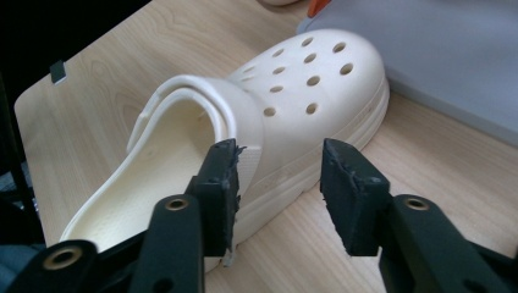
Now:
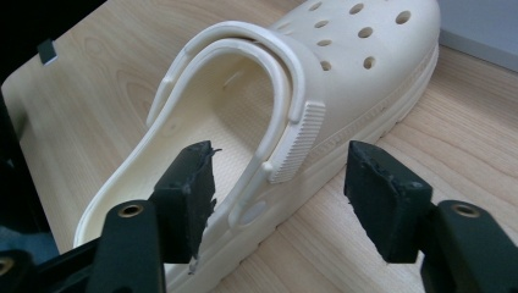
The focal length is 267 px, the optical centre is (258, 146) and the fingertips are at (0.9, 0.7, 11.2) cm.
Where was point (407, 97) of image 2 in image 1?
[359, 133]
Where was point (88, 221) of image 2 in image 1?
[71, 231]
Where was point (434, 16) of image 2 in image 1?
[374, 68]
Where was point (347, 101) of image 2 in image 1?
[289, 142]
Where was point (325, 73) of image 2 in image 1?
[265, 120]
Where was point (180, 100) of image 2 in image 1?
[153, 132]
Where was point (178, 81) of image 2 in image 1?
[152, 117]
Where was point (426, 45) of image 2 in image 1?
[367, 94]
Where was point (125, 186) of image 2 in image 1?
[107, 201]
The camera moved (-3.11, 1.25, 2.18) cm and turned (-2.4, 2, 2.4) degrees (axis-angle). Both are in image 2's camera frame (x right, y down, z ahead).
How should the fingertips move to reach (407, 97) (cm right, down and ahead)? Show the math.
Same point in image 1: (359, 133)
Lens distortion: small
Corrected for the turn = (359, 133) rotated by (2.4, -2, -2.4) degrees = (348, 118)
Shift in x = 348 - 407 = -59 px
Pixels from centre = 348 - 258 = 90 px
Depth = (focal length * move right - pixels from centre * move ahead) / shift = (267 * (-3.11) - 90 * 2.18) / (-59) = (-830.37 - 196.2) / (-59) = -1026.57 / (-59) = 17.4 cm
Right of the camera ≈ 9.8 cm
Down from the camera ≈ -3.3 cm
From the fingertips = (right, down, depth) - fingertips = (9.8, -3.3, 17.4) - (0.9, 0.7, 11.2) = (8.9, -4.0, 6.2) cm
Would the fingertips close on that exact spot? no
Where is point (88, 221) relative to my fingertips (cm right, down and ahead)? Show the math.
Same point in image 1: (71, 231)
Lens distortion: small
Corrected for the turn = (71, 231) rotated by (2.4, -2, -2.4) degrees = (63, 229)
Shift in x = 63 - 88 = -25 px
Pixels from centre = 63 - 258 = -195 px
Depth = (focal length * move right - pixels from centre * move ahead) / shift = (267 * (-3.11) - (-195) * 2.18) / (-25) = (-830.37 - (-425.1)) / (-25) = -405.27 / (-25) = 16.2 cm
Right of the camera = (x - centre x) * depth / focal length = (88 - 258) * 16.2 / 267 = -10.3 cm
Down from the camera = (y - centre y) * depth / focal length = (221 - 146) * 16.2 / 267 = 4.6 cm
From the fingertips = (right, down, depth) - fingertips = (-10.3, 4.6, 16.2) - (0.9, 0.7, 11.2) = (-11.2, 3.9, 5.0) cm
Would the fingertips close on that exact spot? no
